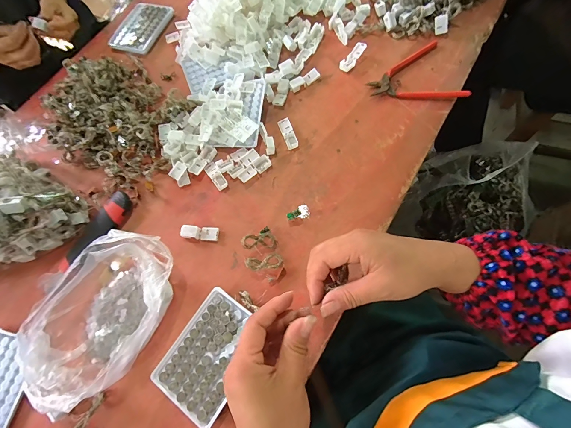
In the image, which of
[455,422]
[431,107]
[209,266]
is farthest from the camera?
[431,107]

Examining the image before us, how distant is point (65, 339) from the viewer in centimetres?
38.5

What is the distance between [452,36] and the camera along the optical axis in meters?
0.49

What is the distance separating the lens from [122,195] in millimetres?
455

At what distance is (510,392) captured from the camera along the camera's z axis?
218 mm

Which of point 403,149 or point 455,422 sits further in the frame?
point 403,149

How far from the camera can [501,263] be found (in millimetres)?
253

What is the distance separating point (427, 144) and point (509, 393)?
1.056ft

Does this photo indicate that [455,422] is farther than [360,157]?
No

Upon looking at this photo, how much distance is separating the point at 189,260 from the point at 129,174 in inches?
7.29

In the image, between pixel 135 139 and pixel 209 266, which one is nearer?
pixel 209 266

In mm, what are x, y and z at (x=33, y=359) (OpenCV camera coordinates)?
(-296, 171, 340)

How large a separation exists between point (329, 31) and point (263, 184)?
33.2cm

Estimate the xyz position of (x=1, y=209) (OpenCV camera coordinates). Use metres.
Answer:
(-0.386, -0.006, 0.395)

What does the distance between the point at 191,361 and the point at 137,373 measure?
0.08 m

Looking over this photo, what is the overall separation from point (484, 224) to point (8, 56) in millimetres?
1038

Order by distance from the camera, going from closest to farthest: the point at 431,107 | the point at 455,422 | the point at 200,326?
the point at 455,422, the point at 200,326, the point at 431,107

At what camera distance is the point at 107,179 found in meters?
0.48

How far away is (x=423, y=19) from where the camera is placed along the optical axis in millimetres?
511

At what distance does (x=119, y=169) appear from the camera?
474 mm

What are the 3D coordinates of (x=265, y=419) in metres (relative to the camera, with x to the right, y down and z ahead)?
(-0.015, 0.150, 0.212)

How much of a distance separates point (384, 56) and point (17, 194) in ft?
2.00

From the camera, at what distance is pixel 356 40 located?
52.8 cm
